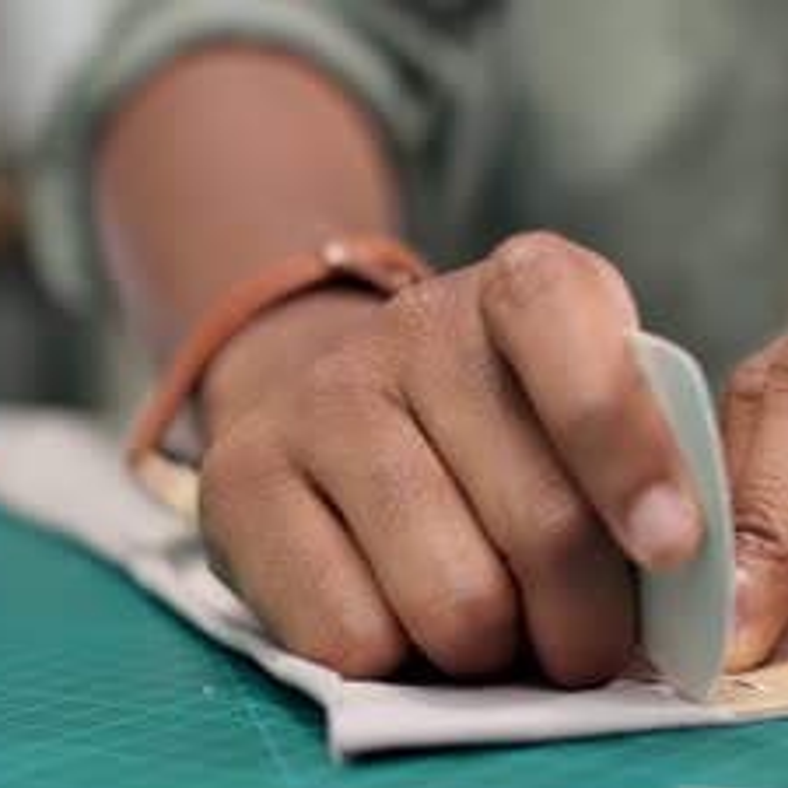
[request] Can you see whether the brown leather bracelet or the white chalk piece at pixel (709, 572) is farther from the camera? Tell me briefly.
[reply] The brown leather bracelet sits farther back.
[request] Measure the white chalk piece at pixel (709, 572) for me, longest side. Round it. Tell me briefly.
[reply] I'd say 0.06 metres.
[request] real length of the brown leather bracelet? Round it. Tell me briefly.
[reply] It's about 0.07 metres long.
